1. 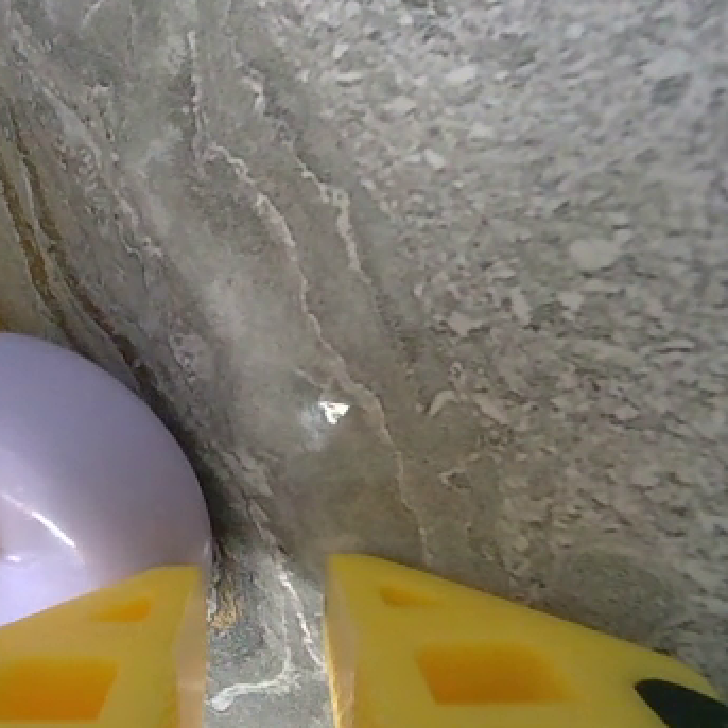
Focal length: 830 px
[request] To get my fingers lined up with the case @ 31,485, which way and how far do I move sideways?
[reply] left: 2.4 cm
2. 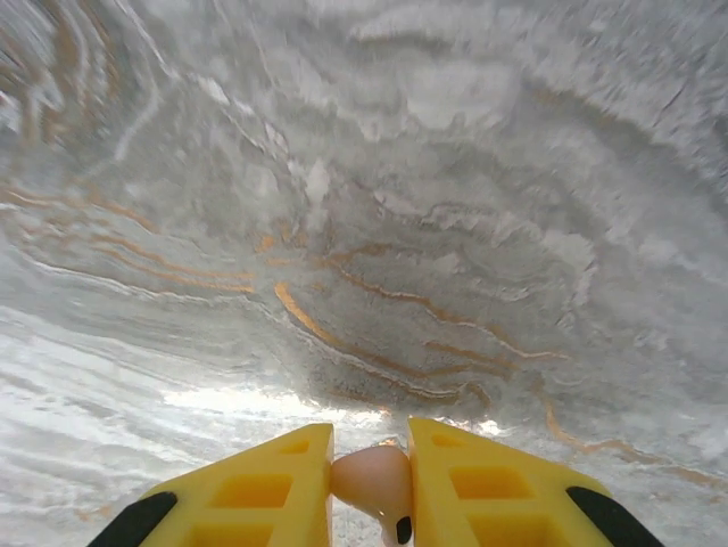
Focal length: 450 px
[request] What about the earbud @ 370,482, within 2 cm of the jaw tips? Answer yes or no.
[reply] yes
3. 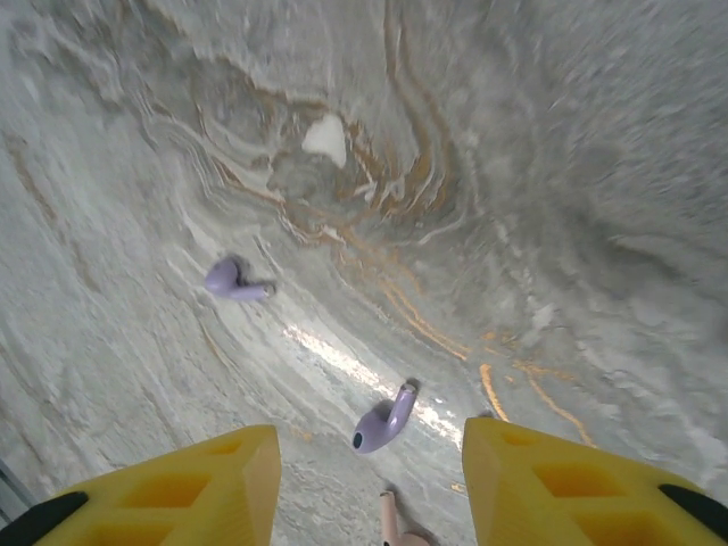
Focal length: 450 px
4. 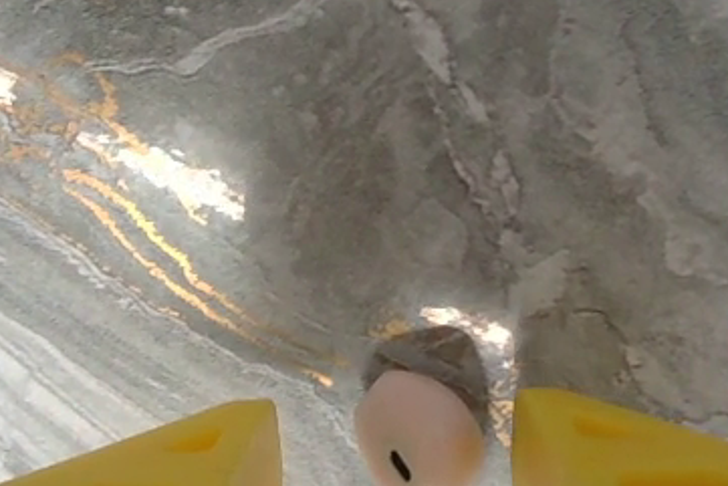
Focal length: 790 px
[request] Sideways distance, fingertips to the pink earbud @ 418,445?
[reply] right: 0.3 cm
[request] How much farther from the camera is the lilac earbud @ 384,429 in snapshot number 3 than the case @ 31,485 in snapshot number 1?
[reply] 8.7 cm
